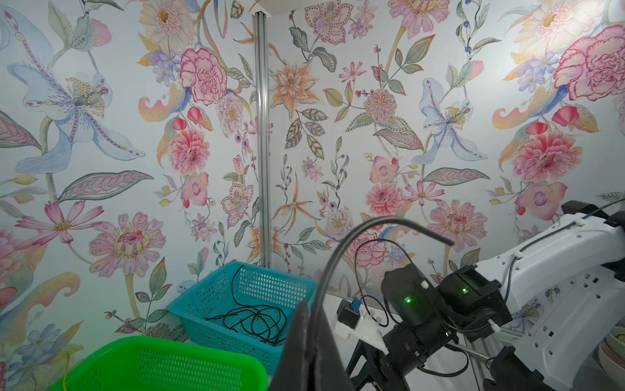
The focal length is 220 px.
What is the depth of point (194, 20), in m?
0.60
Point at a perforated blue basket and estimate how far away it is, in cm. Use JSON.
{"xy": [261, 285], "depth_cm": 74.6}
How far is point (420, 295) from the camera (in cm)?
31.4
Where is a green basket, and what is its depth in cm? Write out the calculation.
Pixel: (137, 363)
Edges: (80, 363), (260, 363)
Size in the image = 260 − 80 = 180 px
Physical size ≈ 35.1 cm
Distance = focal length × physical size / size in the image = 220 × 35.1 / 180 = 42.9 cm
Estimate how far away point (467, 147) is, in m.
0.63
